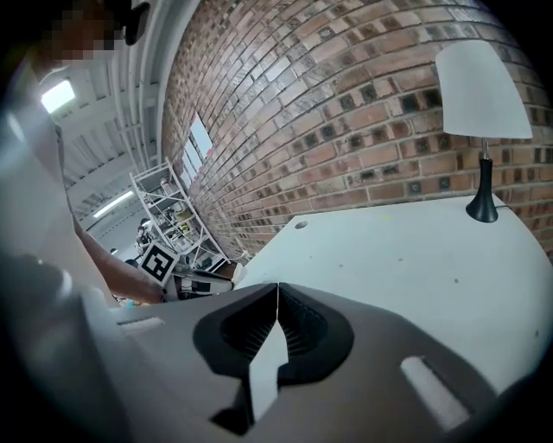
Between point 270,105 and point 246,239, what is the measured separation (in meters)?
1.046

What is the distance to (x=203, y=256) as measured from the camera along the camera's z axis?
7.326 feet

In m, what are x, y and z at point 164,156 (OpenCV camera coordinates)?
(-1.989, -1.138, 1.727)

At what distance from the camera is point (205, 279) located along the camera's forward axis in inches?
9.49

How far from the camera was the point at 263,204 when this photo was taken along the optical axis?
2.553 feet

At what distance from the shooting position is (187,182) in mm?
1517

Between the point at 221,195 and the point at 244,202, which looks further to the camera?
the point at 221,195

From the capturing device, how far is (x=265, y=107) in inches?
17.07

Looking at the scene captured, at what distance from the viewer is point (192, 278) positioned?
22.1 cm

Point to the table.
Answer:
[416, 259]

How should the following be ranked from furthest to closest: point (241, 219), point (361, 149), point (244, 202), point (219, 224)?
point (219, 224) → point (241, 219) → point (244, 202) → point (361, 149)

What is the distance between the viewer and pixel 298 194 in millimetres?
587

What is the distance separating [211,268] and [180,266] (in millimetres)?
2115

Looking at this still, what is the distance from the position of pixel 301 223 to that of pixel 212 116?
2.714 feet

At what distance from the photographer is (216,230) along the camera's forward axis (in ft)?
5.597

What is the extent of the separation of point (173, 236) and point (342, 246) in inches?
92.86

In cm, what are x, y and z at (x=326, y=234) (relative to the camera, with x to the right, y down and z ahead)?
(15.5, 4.2, 40.5)

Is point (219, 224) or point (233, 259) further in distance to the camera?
point (233, 259)
